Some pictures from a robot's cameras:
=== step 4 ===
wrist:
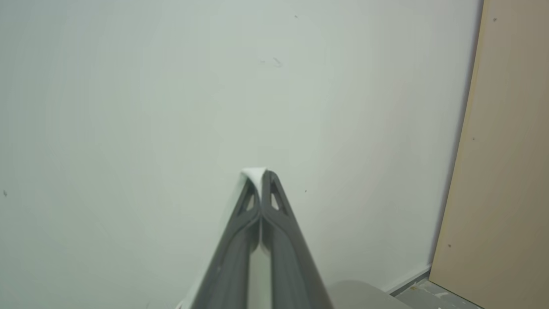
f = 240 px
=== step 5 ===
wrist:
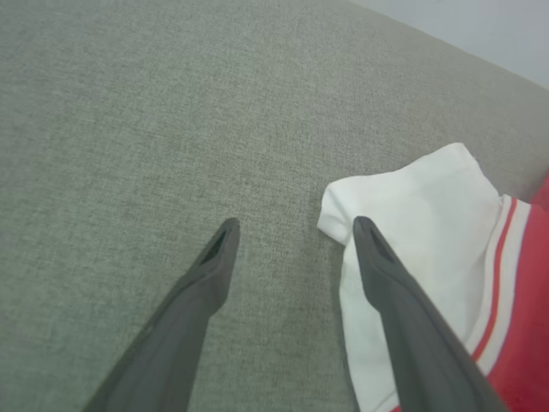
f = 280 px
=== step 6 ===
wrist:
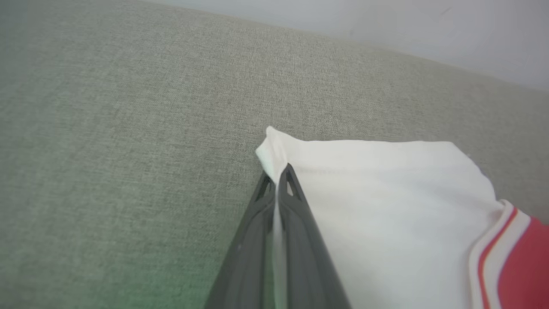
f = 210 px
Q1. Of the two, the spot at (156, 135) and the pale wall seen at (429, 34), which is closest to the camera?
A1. The spot at (156, 135), I think.

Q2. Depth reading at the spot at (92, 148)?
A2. 3.7 inches.

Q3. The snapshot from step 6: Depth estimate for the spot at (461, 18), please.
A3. Roughly 11.2 inches from the viewpoint.

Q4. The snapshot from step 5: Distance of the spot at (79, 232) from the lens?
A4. That's 4.6 inches.

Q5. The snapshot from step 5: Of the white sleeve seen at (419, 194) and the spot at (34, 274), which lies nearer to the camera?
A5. The nearer one is the spot at (34, 274).

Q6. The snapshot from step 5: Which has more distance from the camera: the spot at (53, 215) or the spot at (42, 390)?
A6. That's the spot at (53, 215).

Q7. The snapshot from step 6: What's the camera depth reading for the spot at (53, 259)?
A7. The spot at (53, 259) sits about 2.9 inches away.

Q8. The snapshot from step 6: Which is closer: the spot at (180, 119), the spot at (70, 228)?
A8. Should be the spot at (70, 228).

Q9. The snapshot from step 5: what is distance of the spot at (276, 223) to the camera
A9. Roughly 5.3 inches.

